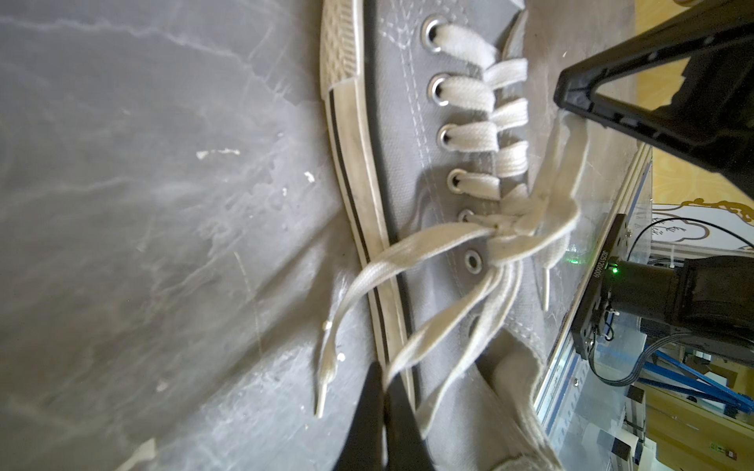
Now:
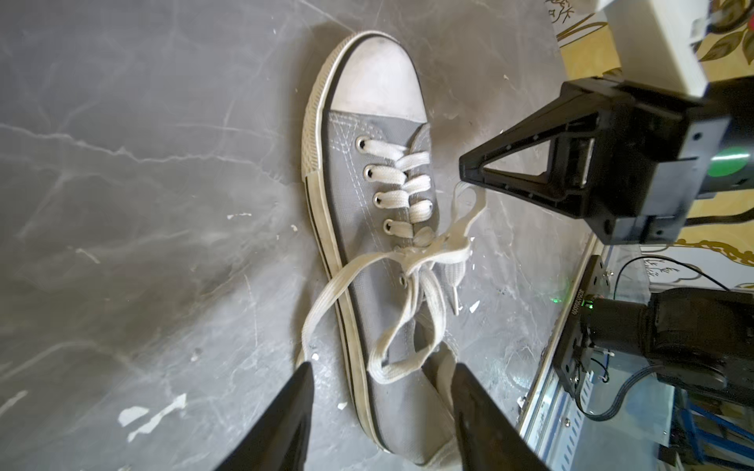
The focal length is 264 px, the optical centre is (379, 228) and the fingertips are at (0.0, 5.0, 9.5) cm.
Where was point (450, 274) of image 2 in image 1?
[546, 253]
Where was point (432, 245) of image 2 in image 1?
[531, 214]
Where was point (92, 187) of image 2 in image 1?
out of view
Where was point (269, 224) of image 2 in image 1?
[271, 170]
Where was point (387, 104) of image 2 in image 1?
out of view
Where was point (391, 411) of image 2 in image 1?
[443, 422]
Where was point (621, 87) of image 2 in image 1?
out of view
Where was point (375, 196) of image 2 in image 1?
[442, 130]
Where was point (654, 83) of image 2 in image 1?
out of view
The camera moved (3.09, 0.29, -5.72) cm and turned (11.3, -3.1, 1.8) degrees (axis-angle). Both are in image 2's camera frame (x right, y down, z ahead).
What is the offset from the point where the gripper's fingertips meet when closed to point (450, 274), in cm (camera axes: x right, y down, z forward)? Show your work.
In image 1: (546, 253)
Lens distortion: small
Without the rotation = (546, 253) rotated by (-11.3, 3.1, -1.8) degrees = (575, 303)
Disparity in x = 575 − 450 = 125 px
Pixels from centre = 575 − 379 = 196 px
Depth = (focal length × move right − pixels from centre × move ahead) ÷ disparity = (264 × 3.09 − 196 × (-5.72)) ÷ 125 = (815.76 − (-1121.12)) ÷ 125 = 1936.88 ÷ 125 = 15.5 cm
Right of the camera ≈ 4.2 cm
Down from the camera ≈ 2.5 cm
From the fingertips = (right, down, depth) − fingertips = (4.2, 2.5, 15.5) − (0.0, 5.0, 9.5) = (4.2, -2.5, 6.0) cm
Would the fingertips close on that exact spot? no
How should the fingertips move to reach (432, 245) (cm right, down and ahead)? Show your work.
In image 1: (531, 214)
Lens distortion: small
Without the rotation = (531, 214) rotated by (-11.3, 3.1, -1.8) degrees = (552, 262)
Disparity in x = 552 − 432 = 120 px
Pixels from centre = 552 − 379 = 173 px
Depth = (focal length × move right − pixels from centre × move ahead) ÷ disparity = (264 × 3.09 − 173 × (-5.72)) ÷ 120 = (815.76 − (-989.56)) ÷ 120 = 1805.32 ÷ 120 = 15.0 cm
Right of the camera = (x − centre x) × depth ÷ focal length = (432 − 379) × 15.0 ÷ 264 = 3.0 cm
Down from the camera = (y − centre y) × depth ÷ focal length = (245 − 228) × 15.0 ÷ 264 = 1.0 cm
From the fingertips = (right, down, depth) − fingertips = (3.0, 1.0, 15.0) − (0.0, 5.0, 9.5) = (3.0, -4.0, 5.5) cm
Would the fingertips close on that exact spot? no
